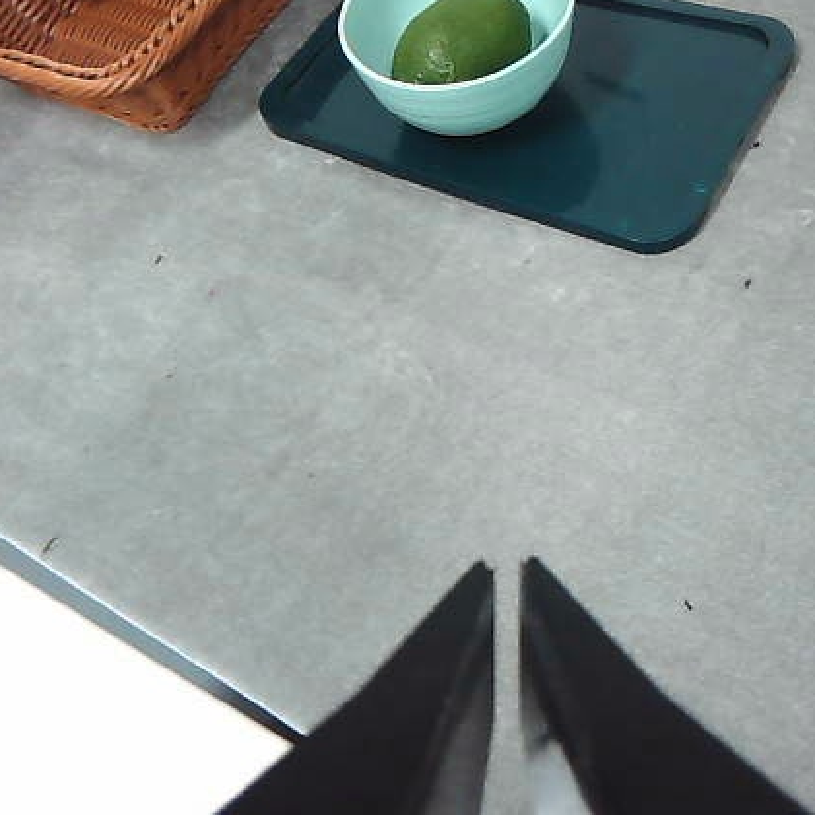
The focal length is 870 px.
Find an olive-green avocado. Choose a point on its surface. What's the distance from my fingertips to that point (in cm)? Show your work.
Where the fingertips would meet: at (509, 589), depth ≈ 12.3 cm
Olive-green avocado: at (464, 32), depth ≈ 43.3 cm
Forward = object depth - fingertip depth = 43.3 - 12.3 = 31.0 cm
Right of the fingertips ≈ -2.0 cm
Down from the fingertips ≈ -20.1 cm
Total distance = √(forward² + right² + down²) = √(31.0² + (-2.0)² + (-20.1)²) = 37.0 cm
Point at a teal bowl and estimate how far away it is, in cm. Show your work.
Position in the image: (460, 101)
Edge pixels: (338, 32), (571, 32)
Size in the image = 571 - 338 = 233 px
Real size ≈ 11.6 cm
Distance from the camera = focal length × real size / size in the image = 870 × 11.6 / 233 = 43.3 cm
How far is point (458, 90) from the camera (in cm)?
40.7
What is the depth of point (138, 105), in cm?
48.6
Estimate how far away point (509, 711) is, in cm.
31.8
